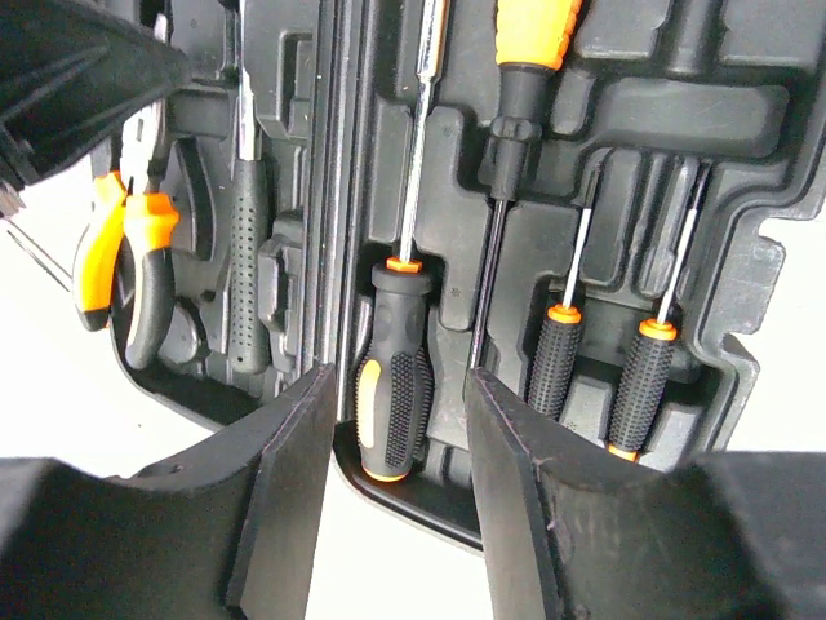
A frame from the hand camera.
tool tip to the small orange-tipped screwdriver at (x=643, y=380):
81 mm.
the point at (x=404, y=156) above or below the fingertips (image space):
Above.
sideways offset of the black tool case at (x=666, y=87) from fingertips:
Right: 84 mm.
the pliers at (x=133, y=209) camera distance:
244 mm.
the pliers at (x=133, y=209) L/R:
Left.
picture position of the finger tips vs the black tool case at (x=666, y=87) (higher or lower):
Lower.
